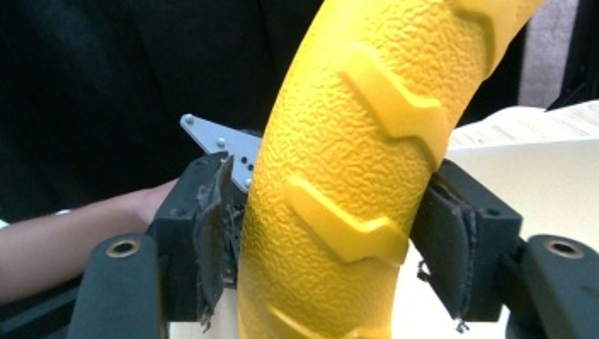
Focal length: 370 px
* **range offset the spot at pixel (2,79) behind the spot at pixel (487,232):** 97.4 cm
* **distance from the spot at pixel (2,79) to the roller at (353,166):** 134.6 cm
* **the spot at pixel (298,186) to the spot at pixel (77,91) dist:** 124.1 cm
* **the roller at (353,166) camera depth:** 7.7 cm
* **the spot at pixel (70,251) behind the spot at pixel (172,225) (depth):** 30.6 cm
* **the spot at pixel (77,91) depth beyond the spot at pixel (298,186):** 101.2 cm
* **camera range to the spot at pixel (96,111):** 113.5 cm
